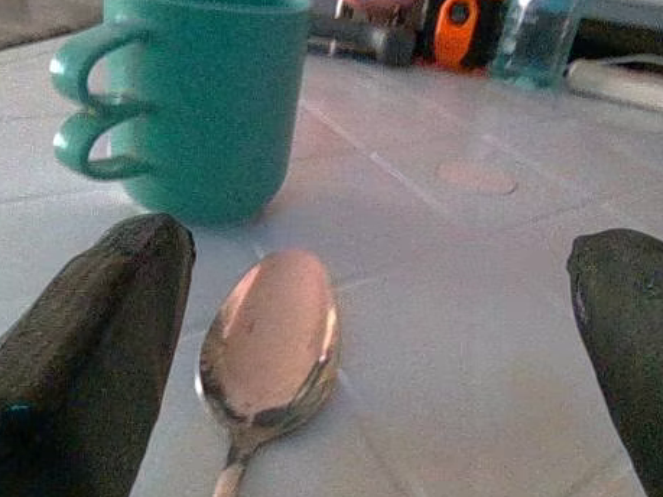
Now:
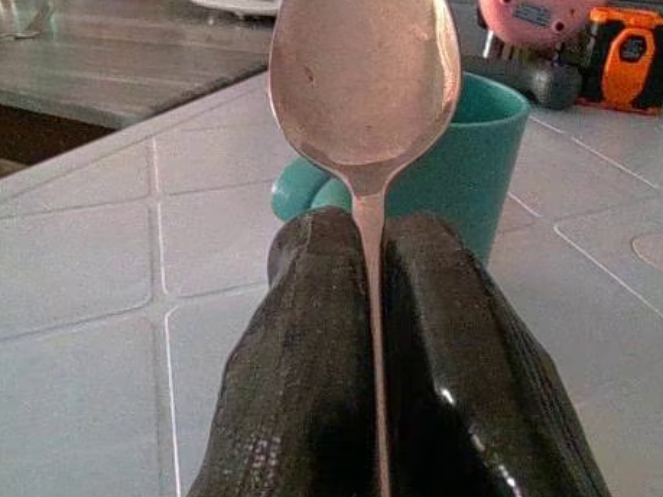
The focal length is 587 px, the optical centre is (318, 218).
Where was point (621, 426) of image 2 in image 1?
[398, 295]
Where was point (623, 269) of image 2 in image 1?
[425, 185]
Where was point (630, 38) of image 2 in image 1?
[456, 4]
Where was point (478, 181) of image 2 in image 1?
[262, 68]
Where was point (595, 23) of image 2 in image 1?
out of view
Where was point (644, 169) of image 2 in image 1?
[461, 114]
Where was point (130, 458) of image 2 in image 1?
out of view
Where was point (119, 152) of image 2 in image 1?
out of view
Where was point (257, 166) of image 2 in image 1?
hidden
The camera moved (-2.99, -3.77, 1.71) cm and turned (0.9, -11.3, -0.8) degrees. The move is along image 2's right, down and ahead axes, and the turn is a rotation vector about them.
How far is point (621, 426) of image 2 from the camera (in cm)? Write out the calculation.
Match in image 1: (398, 295)
Lens distortion: small
Corrected for the turn = (398, 295) rotated by (-0.9, 11.3, 0.8) degrees = (520, 310)
Parallax in y = 310 − 426 = -116 px
Pixels from centre = 310 − 218 = 92 px
Depth = (focal length × move down − pixels from centre × move ahead) / parallax = (587 × (-3.77) − 92 × 1.71) / (-116) = (-2212.99 − 157.32) / (-116) = -2370.31 / (-116) = 20.4 cm
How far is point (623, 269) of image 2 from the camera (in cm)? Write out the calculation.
Match in image 1: (425, 185)
Lens distortion: small
Corrected for the turn = (425, 185) rotated by (-0.9, 11.3, 0.8) degrees = (551, 195)
Parallax in y = 195 − 269 = -74 px
Pixels from centre = 195 − 218 = -23 px
Depth = (focal length × move down − pixels from centre × move ahead) / parallax = (587 × (-3.77) − (-23) × 1.71) / (-74) = (-2212.99 − (-39.33)) / (-74) = -2173.66 / (-74) = 29.4 cm
